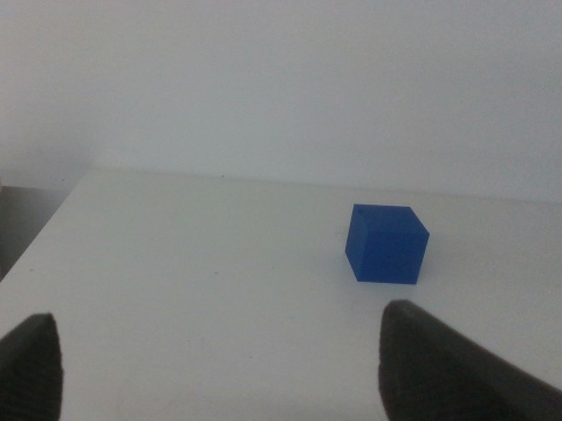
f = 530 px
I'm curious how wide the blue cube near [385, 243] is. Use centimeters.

7.1 centimeters.

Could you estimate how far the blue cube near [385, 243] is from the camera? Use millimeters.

445 millimeters.

